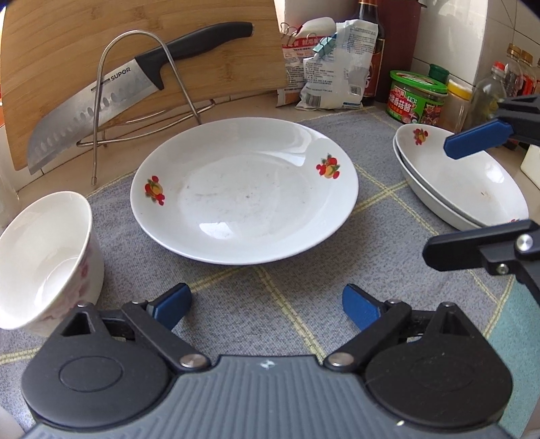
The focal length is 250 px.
How much more depth does the surface at <56, 271> have than the surface at <202, 413>? [centimeters] A rough figure will do. Return JSON.
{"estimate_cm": 12}

How much more depth does the surface at <305, 48> have than the surface at <73, 96>? [centimeters] A rough figure will do. Return JSON.
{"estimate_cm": 15}

How much more depth does the surface at <371, 181> have than the surface at <369, 359>? [centimeters] A rough figure will do. Return JSON.
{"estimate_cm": 17}

Where along the depth axis is the surface at <436, 174>, counting from the camera? [centimeters] A rough figure will do. Return JSON.
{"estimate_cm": 25}

Work out how far the surface at <73, 96> is from the surface at <369, 359>. [centimeters] A rough figure will do. Return JSON.
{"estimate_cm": 31}

The surface at <305, 48> is how far from the surface at <202, 413>? [centimeters] A rough figure will do. Return JSON.
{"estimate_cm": 44}

